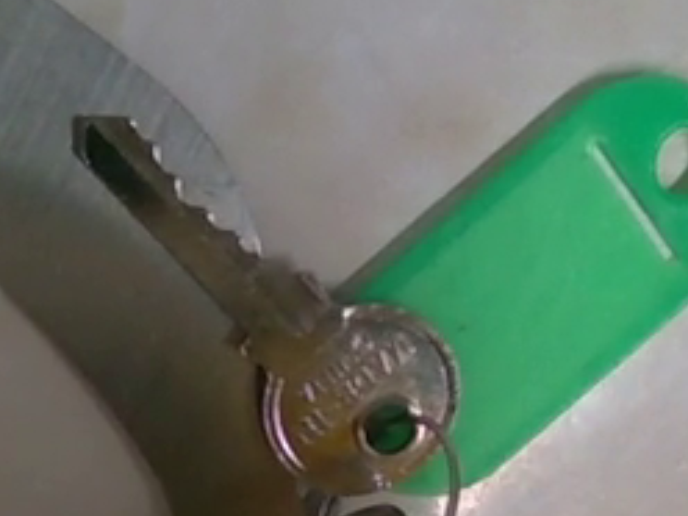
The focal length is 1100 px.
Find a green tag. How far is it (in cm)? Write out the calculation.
Location: (583, 237)
Endpoints: (486, 167), (637, 344)
Apparent size = √((637 − 486)² + (344 − 167)²) = 233 px
Real size ≈ 2.3 cm
Distance from the camera = focal length × real size / apparent size = 1100 × 2.3 / 233 = 10.9 cm
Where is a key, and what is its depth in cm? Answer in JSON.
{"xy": [362, 378], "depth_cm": 10.1}
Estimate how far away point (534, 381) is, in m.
0.106
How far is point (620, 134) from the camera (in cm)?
10.2
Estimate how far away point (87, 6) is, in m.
0.089
